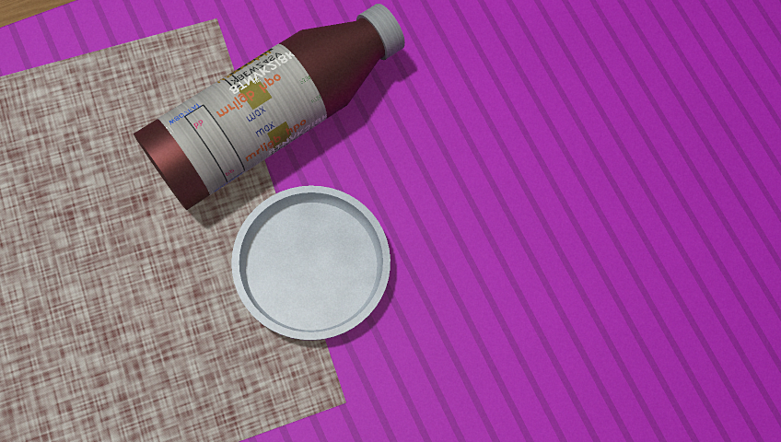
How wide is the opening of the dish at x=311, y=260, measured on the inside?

around 8 cm

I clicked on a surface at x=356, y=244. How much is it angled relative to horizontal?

around 0°

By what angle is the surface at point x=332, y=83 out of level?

around 45°

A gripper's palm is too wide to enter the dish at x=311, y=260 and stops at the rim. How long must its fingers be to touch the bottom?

around 1 cm

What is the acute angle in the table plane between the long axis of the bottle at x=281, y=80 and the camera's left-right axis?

around 37°

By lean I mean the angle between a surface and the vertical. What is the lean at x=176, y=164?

around 66°

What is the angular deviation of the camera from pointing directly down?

around 16°

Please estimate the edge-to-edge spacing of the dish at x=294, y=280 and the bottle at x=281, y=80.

around 2 cm

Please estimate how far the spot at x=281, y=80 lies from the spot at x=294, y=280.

around 11 cm

